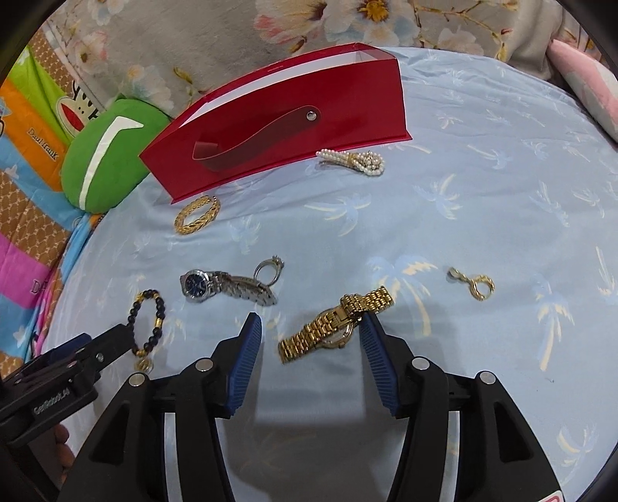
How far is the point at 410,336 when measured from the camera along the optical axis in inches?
4.40

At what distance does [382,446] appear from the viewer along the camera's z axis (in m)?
0.08

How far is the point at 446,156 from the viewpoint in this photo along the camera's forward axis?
0.18 meters

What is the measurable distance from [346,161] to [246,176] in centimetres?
12.6

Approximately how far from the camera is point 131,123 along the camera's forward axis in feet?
1.36

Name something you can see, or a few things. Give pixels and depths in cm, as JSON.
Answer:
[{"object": "gold clasp", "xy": [472, 284], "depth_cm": 11.4}, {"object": "gold watch", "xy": [334, 324], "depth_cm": 12.4}]

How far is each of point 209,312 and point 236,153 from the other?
0.493ft

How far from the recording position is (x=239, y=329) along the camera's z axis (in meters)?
0.15

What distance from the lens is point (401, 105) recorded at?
0.19 metres

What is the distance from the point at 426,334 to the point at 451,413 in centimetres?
4.5

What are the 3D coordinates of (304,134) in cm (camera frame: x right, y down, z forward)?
(-0.6, -13.0, 22.5)

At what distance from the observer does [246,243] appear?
19.0cm

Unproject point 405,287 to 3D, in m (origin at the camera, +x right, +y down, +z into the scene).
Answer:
(0.054, 0.016, 0.129)

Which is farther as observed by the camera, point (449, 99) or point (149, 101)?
point (149, 101)

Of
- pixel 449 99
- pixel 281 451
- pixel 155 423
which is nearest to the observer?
pixel 155 423

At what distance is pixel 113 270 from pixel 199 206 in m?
0.17

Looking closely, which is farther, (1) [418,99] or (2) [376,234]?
(1) [418,99]

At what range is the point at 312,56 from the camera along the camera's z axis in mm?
313
